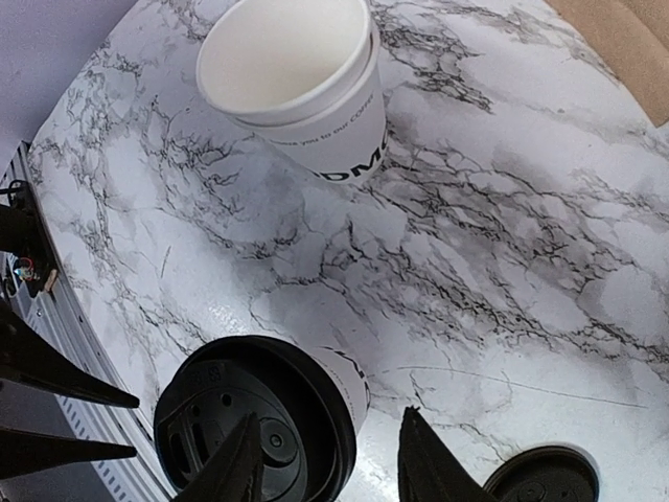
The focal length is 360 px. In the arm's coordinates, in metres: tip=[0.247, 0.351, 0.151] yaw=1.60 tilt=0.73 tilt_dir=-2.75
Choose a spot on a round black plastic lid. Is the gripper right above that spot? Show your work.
Round black plastic lid: at (549, 473)
Going straight down, the gripper lands at: (350, 411)
Offset right in the picture ≈ 0.103 m
Offset up in the picture ≈ -0.071 m
Picture right, in the arm's axes = (cos(yaw), sin(yaw)) = (cos(1.60), sin(1.60)) = (-0.029, 1.000)
Picture up, in the arm's axes = (-sin(yaw), cos(yaw)) = (-1.000, -0.029)
Move = offset right · picture right + offset up · picture up = 0.103 · (-0.029, 1.000) + (-0.071) · (-1.000, -0.029) = (0.068, 0.105) m
Goal = tip + move = (0.247, 0.351) + (0.068, 0.105) = (0.315, 0.456) m
Distance to move = √(0.068² + 0.105²) = 0.125 m
Lined up (within 0.02 m)? 0.125 ≥ 0.02, so no
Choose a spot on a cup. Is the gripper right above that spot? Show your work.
Cup: at (289, 67)
Going straight down, the gripper lands at: (350, 411)
Offset right in the picture ≈ -0.019 m
Offset up in the picture ≈ 0.135 m
Picture right, in the arm's axes = (cos(yaw), sin(yaw)) = (cos(1.60), sin(1.60)) = (-0.029, 1.000)
Picture up, in the arm's axes = (-sin(yaw), cos(yaw)) = (-1.000, -0.029)
Move = offset right · picture right + offset up · picture up = -0.019 · (-0.029, 1.000) + 0.135 · (-1.000, -0.029) = (-0.134, -0.023) m
Goal = tip + move = (0.247, 0.351) + (-0.134, -0.023) = (0.113, 0.328) m
Distance to move = √((-0.134)² + (-0.023)²) = 0.136 m
Lined up (within 0.02 m)? 0.136 ≥ 0.02, so no
